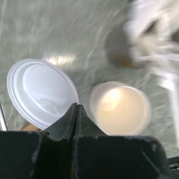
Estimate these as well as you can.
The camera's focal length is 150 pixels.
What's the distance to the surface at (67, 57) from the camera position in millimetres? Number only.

364

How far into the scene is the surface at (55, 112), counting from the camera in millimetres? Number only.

180

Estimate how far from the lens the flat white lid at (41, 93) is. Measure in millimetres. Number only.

172

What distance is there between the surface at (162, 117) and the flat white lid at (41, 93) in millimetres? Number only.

375

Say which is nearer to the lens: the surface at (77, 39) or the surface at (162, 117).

surface at (77, 39)

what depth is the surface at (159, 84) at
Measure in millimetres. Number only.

410

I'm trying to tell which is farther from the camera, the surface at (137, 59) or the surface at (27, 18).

surface at (137, 59)

